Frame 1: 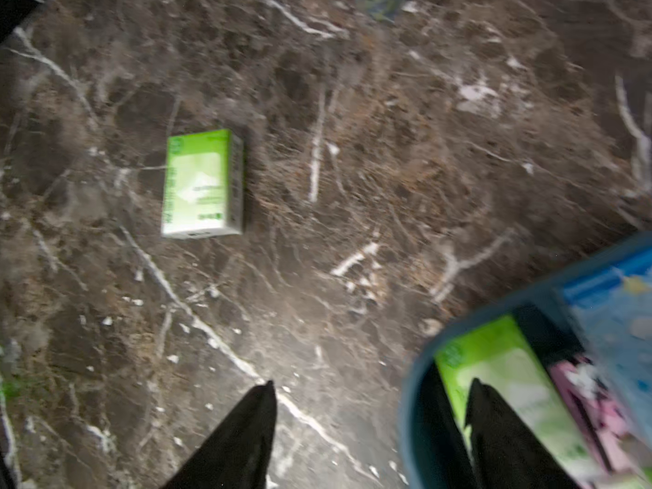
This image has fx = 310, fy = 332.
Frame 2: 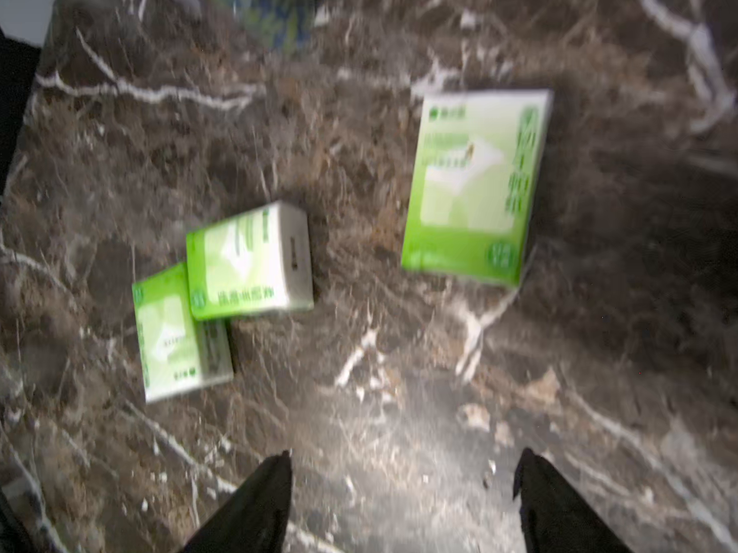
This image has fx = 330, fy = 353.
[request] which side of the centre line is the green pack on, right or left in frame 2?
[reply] right
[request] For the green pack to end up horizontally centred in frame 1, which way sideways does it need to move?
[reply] right
